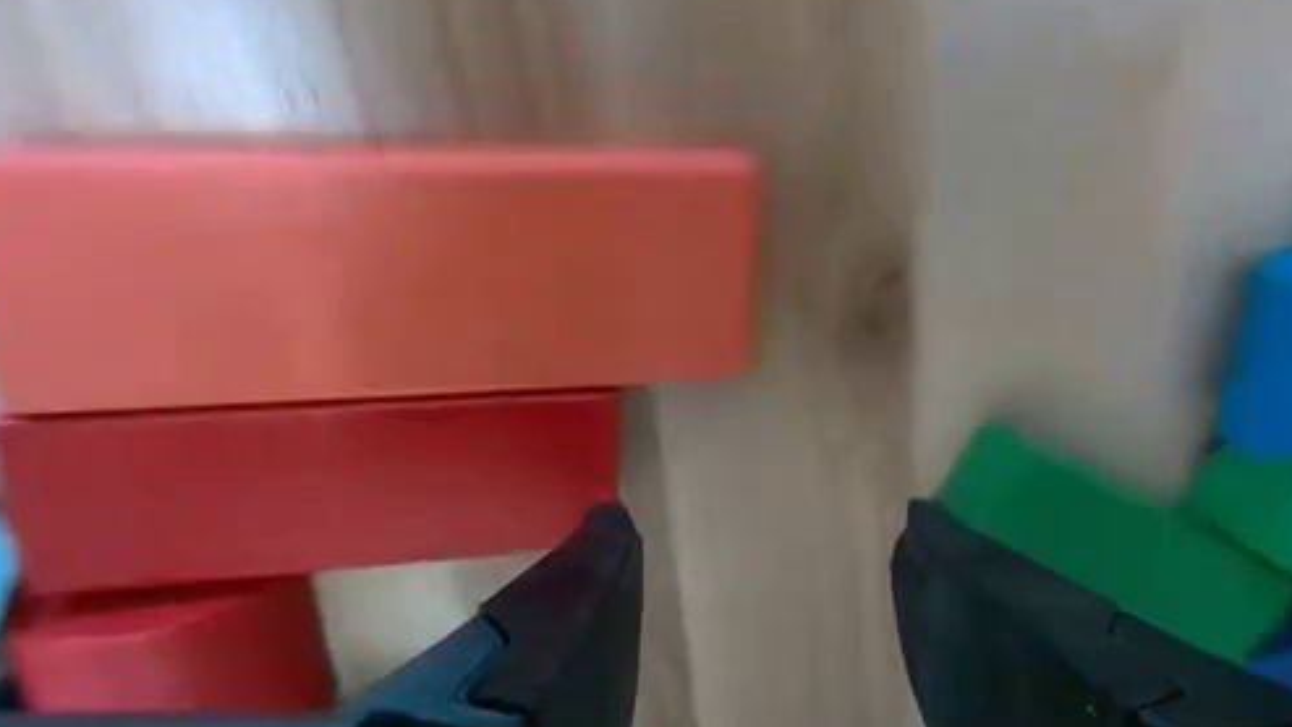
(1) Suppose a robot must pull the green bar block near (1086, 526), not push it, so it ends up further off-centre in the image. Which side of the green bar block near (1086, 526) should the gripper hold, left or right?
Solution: right
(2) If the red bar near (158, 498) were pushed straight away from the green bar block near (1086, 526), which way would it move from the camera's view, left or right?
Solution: left
